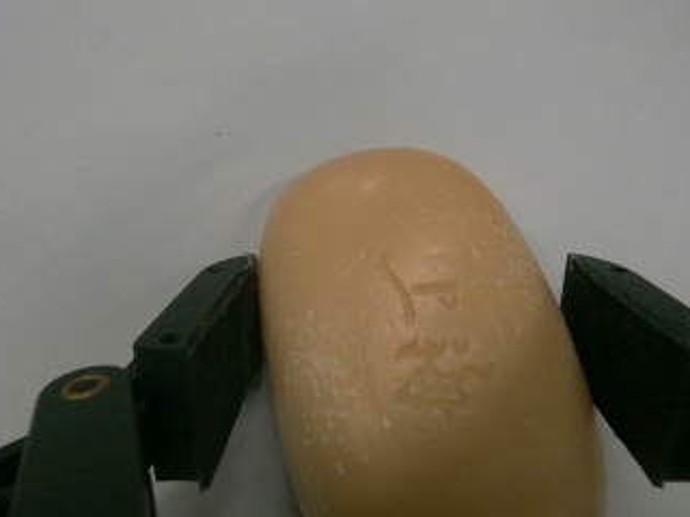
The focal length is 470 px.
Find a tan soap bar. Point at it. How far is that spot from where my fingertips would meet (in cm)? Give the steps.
Where the fingertips would meet: pixel (400, 289), depth ≈ 11.4 cm
Tan soap bar: pixel (434, 412), depth ≈ 6.7 cm
Ahead = object depth − fingertip depth = 6.7 − 11.4 = -4.7 cm
Right of the fingertips ≈ 0.1 cm
Down from the fingertips ≈ 1.5 cm
Distance = √(ahead² + right² + down²) = √((-4.7)² + 0.1² + 1.5²) = 4.9 cm
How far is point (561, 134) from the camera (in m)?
0.134
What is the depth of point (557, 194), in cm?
12.6
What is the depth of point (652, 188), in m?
0.128
